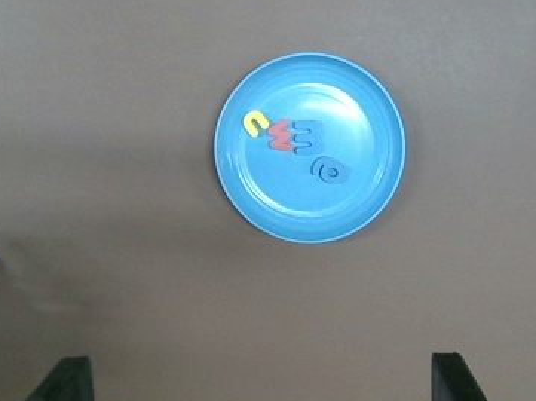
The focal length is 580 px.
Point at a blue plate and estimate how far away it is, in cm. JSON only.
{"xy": [309, 129], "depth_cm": 61.0}
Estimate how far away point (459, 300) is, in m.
0.627
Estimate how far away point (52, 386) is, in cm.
13.0
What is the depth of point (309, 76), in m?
0.602
